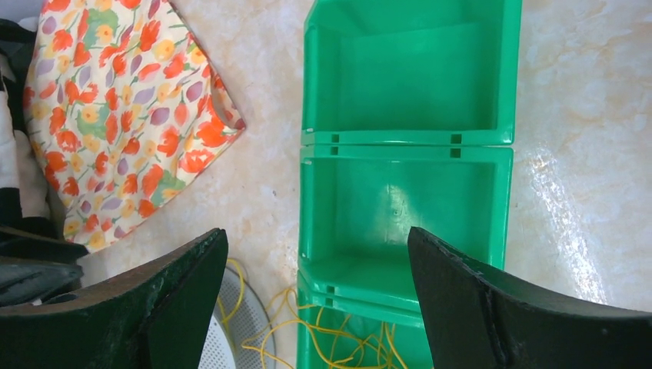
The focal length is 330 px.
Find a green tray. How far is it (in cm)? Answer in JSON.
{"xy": [413, 59], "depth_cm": 30.9}
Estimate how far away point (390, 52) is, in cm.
31.7
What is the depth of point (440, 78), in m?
0.301
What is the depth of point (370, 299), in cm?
25.6
